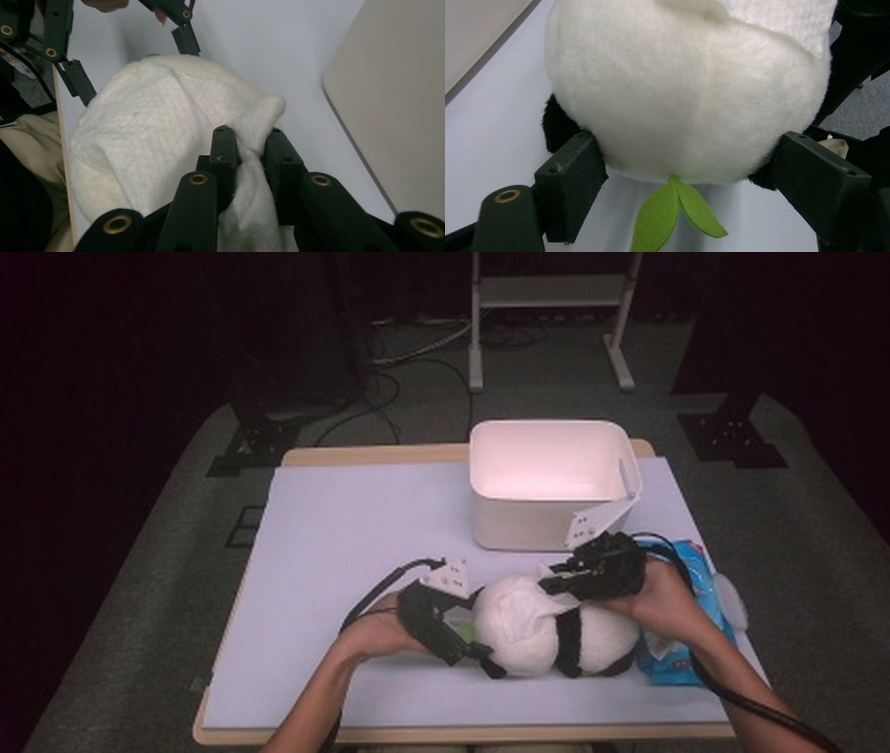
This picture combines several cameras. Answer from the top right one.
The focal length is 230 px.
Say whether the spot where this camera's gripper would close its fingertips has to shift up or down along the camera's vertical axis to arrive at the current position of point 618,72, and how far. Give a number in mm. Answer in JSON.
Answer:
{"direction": "up", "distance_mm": 24}

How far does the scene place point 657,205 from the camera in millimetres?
76

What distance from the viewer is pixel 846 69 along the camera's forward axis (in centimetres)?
35.4

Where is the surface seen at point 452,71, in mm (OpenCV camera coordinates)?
(-159, -40, 168)

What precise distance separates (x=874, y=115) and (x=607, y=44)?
143.3cm

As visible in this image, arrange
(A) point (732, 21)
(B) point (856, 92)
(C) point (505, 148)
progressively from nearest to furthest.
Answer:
(A) point (732, 21)
(C) point (505, 148)
(B) point (856, 92)

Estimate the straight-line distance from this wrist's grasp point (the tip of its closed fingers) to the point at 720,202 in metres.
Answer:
0.07

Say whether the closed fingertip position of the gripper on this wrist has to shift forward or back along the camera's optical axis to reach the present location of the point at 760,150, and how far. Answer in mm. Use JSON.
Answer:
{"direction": "back", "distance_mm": 34}

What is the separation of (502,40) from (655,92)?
0.21 metres

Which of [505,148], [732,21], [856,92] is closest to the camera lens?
[732,21]

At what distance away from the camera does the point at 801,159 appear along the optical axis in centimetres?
7.2

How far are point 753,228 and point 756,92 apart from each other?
0.394 ft

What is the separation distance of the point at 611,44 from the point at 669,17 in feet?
0.06

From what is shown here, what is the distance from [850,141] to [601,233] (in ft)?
1.41

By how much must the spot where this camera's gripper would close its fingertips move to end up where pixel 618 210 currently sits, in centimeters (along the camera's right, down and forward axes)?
(-4.2, 4.8, 3.6)

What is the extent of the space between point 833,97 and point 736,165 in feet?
1.42

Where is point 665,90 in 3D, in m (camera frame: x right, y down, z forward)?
(-0.001, -0.011, 0.068)

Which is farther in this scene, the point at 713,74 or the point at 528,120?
the point at 528,120

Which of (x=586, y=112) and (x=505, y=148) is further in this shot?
(x=505, y=148)

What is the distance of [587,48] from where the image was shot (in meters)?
0.07

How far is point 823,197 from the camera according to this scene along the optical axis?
0.208 ft

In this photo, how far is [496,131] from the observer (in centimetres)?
16.6

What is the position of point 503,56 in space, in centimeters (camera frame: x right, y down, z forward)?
(-14.5, -6.2, 19.9)

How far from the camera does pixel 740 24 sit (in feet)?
0.21

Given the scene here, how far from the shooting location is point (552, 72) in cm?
8.4

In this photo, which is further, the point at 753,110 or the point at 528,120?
the point at 528,120

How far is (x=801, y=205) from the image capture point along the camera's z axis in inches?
2.87
